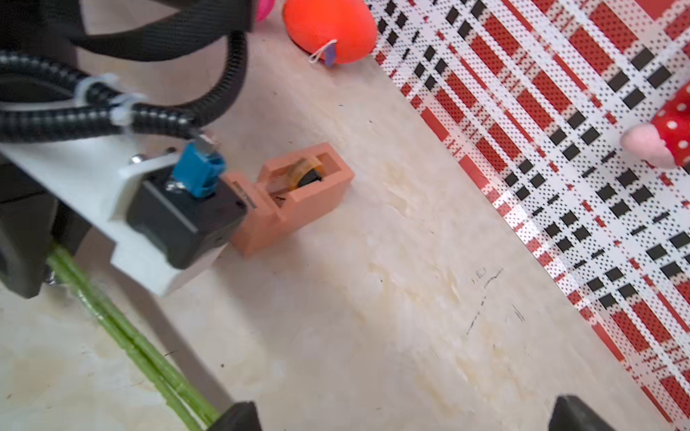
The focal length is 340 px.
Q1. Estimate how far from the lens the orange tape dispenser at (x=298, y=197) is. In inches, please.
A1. 12.0

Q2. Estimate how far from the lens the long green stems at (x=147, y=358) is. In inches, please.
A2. 8.3

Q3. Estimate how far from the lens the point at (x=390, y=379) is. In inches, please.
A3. 11.7

